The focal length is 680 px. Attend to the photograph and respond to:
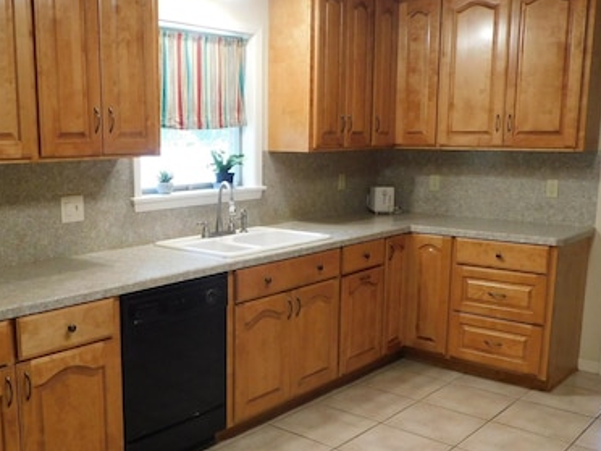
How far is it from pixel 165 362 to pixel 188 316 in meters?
0.22

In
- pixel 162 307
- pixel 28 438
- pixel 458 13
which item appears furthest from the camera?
pixel 458 13

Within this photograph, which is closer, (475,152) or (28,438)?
(28,438)

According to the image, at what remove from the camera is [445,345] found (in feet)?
13.9

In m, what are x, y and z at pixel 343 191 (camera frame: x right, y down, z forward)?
(0.28, -0.23, 4.69)

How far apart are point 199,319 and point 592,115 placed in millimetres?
2546

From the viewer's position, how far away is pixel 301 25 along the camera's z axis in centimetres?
385

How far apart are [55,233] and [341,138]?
188 cm

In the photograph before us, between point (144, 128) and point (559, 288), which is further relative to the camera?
point (559, 288)

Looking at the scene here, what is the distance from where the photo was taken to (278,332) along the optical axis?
335 centimetres

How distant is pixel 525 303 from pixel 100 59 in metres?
2.62

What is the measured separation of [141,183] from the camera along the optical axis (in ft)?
10.9

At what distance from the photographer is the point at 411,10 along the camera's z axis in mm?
4444

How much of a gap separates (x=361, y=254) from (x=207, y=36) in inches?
57.7

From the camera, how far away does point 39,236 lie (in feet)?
9.36

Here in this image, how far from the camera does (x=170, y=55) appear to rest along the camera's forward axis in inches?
136

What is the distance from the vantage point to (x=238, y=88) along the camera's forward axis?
3.89m

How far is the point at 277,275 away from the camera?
3275 mm

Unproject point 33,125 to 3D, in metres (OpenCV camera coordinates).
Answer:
(-1.00, -0.38, 2.46)

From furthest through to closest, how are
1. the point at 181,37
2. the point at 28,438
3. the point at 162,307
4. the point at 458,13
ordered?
the point at 458,13 > the point at 181,37 > the point at 162,307 > the point at 28,438

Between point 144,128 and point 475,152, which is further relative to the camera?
point 475,152

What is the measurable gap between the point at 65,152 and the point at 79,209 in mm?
484

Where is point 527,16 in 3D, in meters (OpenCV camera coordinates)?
(1.25, -1.16, 4.03)
